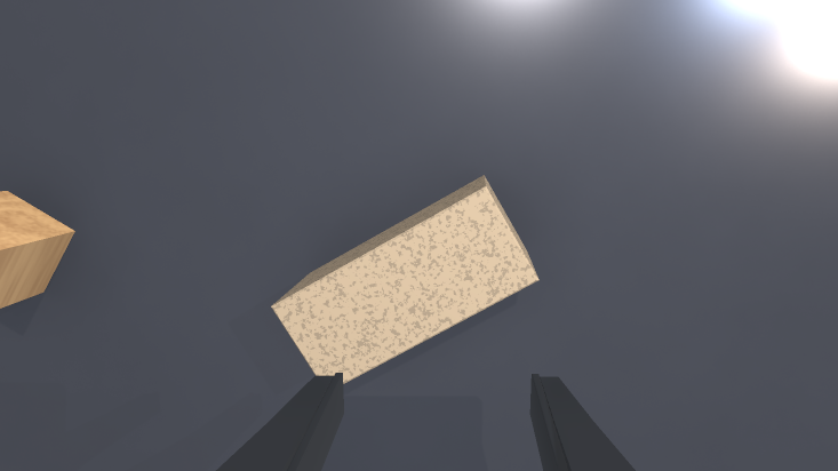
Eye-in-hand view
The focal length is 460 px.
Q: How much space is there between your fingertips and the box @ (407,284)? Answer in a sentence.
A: The box @ (407,284) lies roughly 3.6 inches from the fingertips.
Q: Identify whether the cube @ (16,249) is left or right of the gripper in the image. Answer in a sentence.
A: With respect to the fingers, the cube @ (16,249) is located on the left.
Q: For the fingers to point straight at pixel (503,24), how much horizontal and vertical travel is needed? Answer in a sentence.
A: To face pixel (503,24) head-on, the hand should translate 1.0 inches right and 3.9 inches up.
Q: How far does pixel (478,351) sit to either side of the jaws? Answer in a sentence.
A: The left-right offset of pixel (478,351) with respect to the end effector is 0.5 inches right.
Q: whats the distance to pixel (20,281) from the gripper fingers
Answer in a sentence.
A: Measured from the fingertips, pixel (20,281) is 9.4 inches away.
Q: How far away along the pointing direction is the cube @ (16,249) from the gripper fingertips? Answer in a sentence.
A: Measured along the approach axis, the fingertips are short of the cube @ (16,249) by 4.4 inches.
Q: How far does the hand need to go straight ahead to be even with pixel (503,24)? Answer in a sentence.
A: Moving straight along its axis, the tool tip reaches the level of pixel (503,24) after 5.4 inches.
